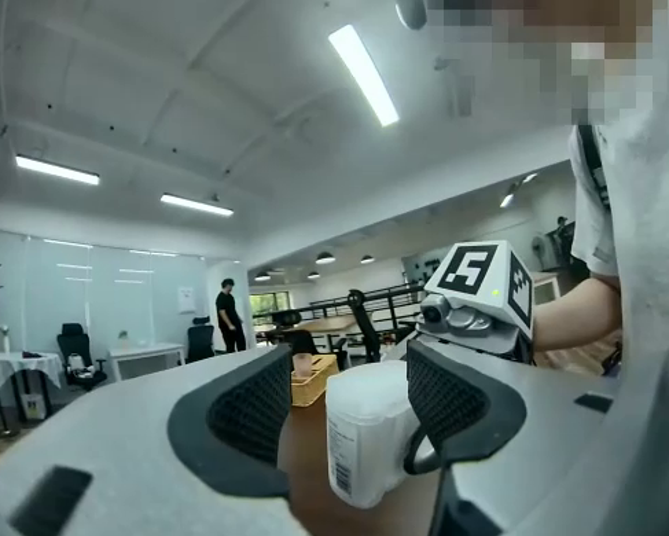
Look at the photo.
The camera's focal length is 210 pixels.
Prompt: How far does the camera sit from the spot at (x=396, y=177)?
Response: 3.134 metres

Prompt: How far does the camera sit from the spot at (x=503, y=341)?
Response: 0.133 metres

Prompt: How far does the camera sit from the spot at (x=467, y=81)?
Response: 1.864 metres

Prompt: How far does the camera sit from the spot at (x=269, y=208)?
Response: 4.466 metres

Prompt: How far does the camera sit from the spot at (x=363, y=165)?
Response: 3.367 metres

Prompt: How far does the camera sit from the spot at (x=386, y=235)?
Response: 4.852 metres

